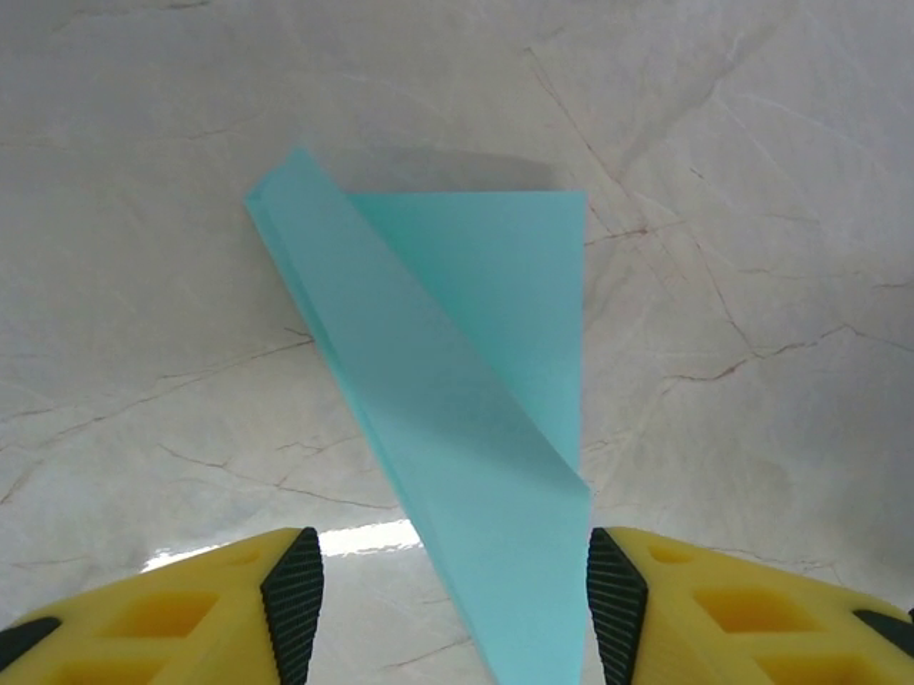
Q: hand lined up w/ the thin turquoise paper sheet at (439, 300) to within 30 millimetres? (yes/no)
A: yes
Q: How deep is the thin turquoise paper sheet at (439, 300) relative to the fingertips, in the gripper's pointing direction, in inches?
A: approximately 2.8 inches
